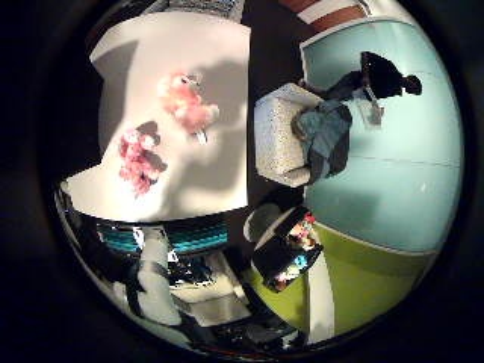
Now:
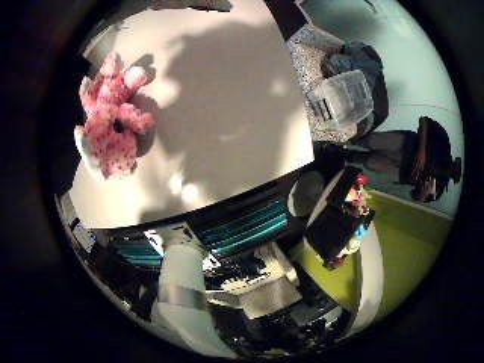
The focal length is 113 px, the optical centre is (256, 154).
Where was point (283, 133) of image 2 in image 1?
[228, 189]
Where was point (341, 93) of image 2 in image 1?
[304, 144]
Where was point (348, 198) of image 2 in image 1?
[292, 232]
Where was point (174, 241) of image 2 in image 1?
[152, 236]
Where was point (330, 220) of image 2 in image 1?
[274, 247]
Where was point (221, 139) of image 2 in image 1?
[193, 188]
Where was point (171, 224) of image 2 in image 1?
[152, 226]
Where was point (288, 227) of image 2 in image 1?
[227, 244]
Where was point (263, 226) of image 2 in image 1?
[211, 239]
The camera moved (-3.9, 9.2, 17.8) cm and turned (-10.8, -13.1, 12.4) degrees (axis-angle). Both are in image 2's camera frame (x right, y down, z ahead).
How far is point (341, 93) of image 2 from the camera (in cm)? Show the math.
Same point in image 1: (304, 144)
Lens distortion: too large to triangulate
Depth by eye ≈ 70.6 cm
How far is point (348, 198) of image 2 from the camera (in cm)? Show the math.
Same point in image 1: (292, 232)
Lens distortion: too large to triangulate
Depth by eye ≈ 64.0 cm
